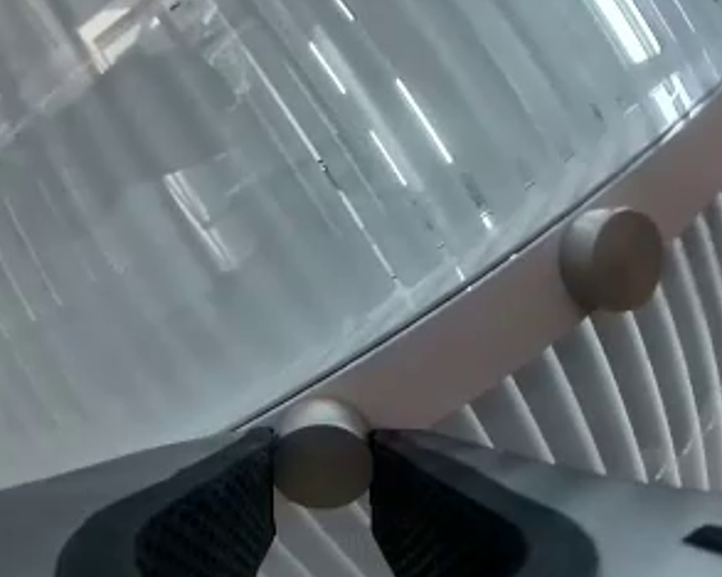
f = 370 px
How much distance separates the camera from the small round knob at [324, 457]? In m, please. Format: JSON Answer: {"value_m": 0.100}
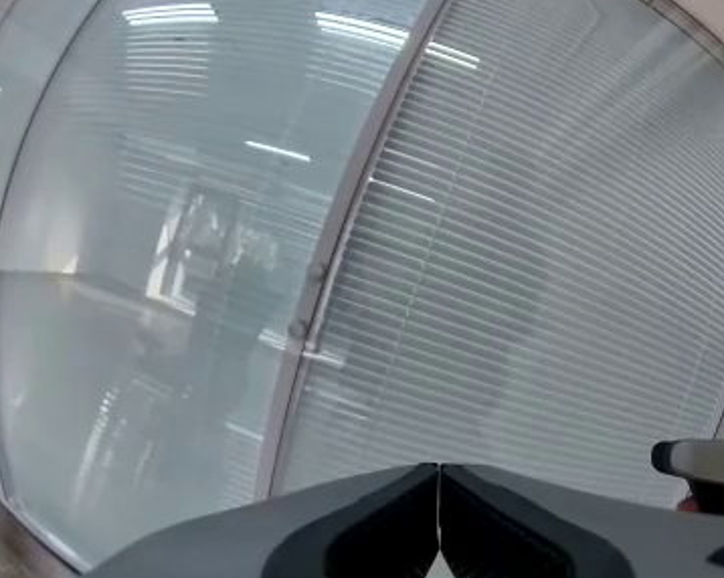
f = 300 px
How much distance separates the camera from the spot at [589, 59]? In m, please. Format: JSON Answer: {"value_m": 0.515}
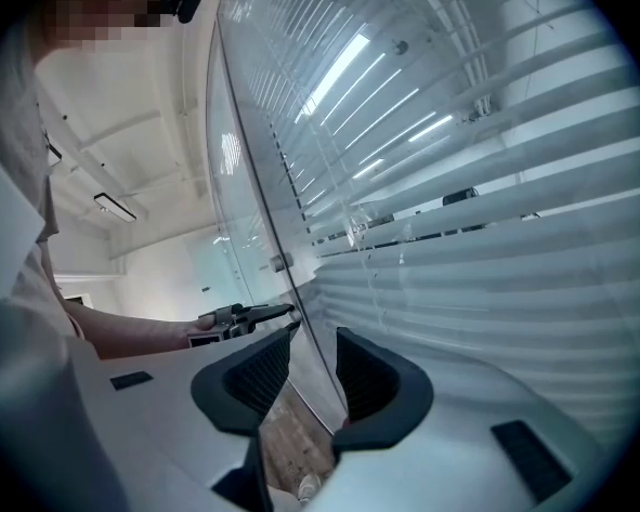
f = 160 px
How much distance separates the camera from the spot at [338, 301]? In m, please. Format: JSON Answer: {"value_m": 0.254}
